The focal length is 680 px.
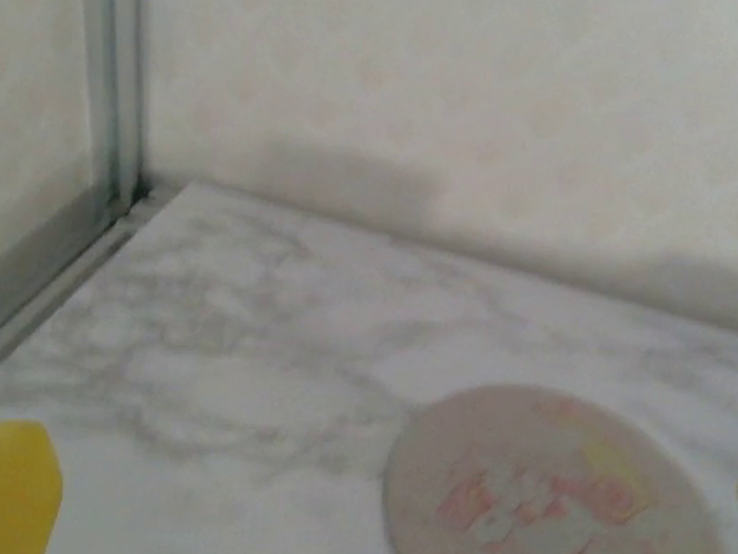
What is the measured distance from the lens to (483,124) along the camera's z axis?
48.2 centimetres

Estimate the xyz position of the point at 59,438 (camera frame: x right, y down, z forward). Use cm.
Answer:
(-15.3, 8.0, 34.4)

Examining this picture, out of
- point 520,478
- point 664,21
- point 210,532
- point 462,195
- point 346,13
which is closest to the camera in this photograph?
point 210,532

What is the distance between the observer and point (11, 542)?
89 millimetres

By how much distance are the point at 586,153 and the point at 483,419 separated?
8.11 inches

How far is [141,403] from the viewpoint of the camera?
0.369 metres

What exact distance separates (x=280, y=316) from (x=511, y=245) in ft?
0.645

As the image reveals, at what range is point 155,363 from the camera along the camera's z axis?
1.292 ft

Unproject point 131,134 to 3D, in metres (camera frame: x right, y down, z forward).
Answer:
(-0.189, -0.114, 0.542)

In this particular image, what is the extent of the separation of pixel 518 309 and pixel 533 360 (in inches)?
2.04

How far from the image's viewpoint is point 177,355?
0.403 m

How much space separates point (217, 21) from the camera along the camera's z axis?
1.601 feet

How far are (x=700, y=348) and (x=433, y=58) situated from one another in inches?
11.28

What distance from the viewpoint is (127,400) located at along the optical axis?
14.57 inches

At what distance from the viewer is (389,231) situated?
21.69 inches

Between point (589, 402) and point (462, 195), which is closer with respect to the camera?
point (589, 402)

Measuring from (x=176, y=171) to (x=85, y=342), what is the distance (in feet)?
0.697

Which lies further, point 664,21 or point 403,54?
point 403,54

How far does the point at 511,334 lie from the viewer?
469 millimetres

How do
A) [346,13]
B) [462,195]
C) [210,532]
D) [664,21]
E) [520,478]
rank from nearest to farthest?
[210,532]
[520,478]
[664,21]
[346,13]
[462,195]

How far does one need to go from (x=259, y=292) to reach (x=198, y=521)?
0.174 metres

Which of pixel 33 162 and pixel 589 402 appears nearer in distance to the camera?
pixel 589 402

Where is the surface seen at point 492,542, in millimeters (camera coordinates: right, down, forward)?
(60, 130, 335)
